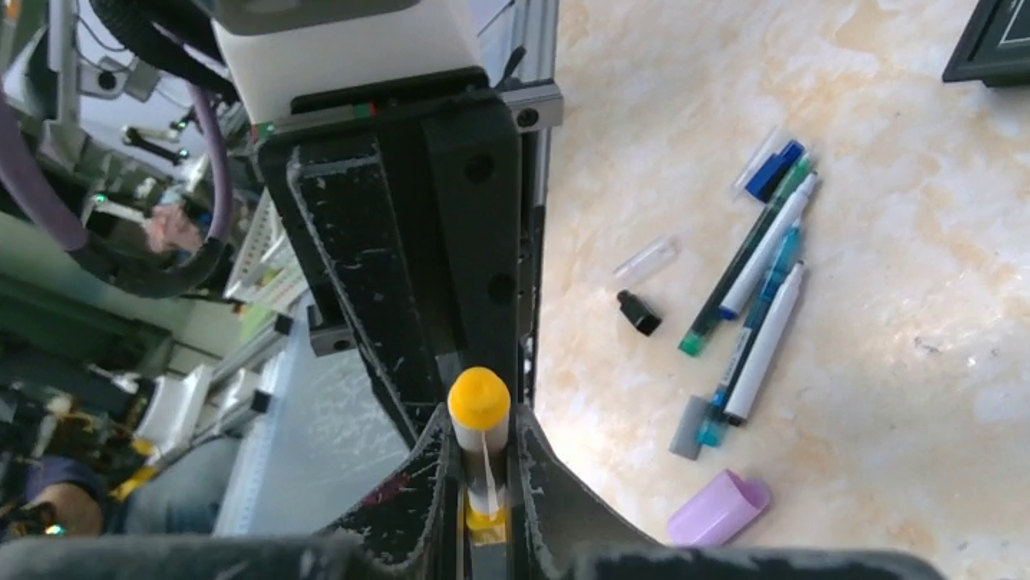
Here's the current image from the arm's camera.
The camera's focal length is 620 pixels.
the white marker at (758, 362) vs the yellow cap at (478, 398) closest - the yellow cap
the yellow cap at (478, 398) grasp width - 0.4 in
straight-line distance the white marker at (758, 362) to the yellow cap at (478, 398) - 8.4 in
